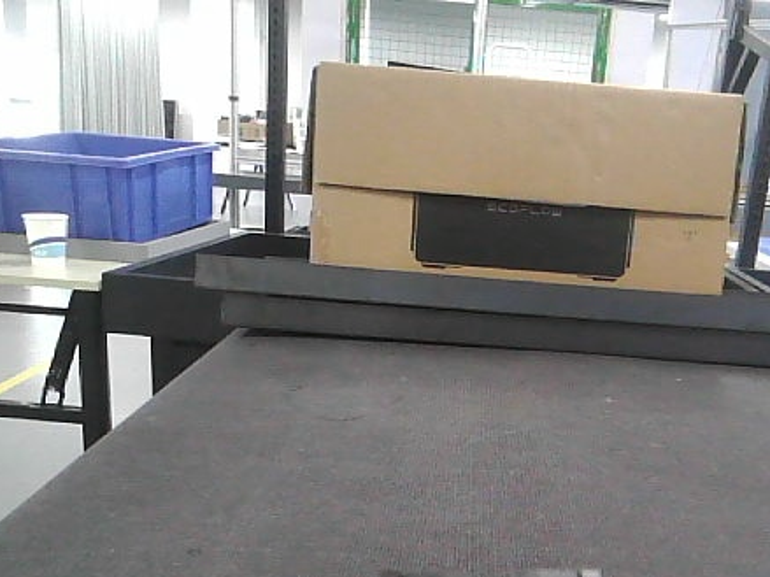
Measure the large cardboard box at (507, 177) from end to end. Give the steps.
Real span ≈ 44.9 cm
Opposite edges: (312, 162), (733, 195)
Apparent span = sqrt((733 - 312)^2 + (195 - 162)^2) = 422 px
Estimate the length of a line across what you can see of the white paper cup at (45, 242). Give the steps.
Real span ≈ 7.9 cm
Opposite edges: (45, 213), (45, 263)
Apparent span = 263 - 213 = 50 px
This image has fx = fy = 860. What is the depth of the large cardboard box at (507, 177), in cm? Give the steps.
Distance from the camera = focal length * real span / apparent span = 860 * 44.9 / 422 = 91.5 cm
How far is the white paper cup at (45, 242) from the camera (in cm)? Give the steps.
Distance from the camera = focal length * real span / apparent span = 860 * 7.9 / 50 = 135.9 cm
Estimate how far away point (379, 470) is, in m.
0.60
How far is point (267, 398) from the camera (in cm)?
72.7
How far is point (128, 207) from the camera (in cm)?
143.3
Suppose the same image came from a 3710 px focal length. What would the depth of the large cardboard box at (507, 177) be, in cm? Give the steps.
Distance from the camera = focal length * real span / apparent span = 3710 * 44.9 / 422 = 394.7 cm
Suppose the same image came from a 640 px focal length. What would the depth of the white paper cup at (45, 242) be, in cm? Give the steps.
Distance from the camera = focal length * real span / apparent span = 640 * 7.9 / 50 = 101.1 cm
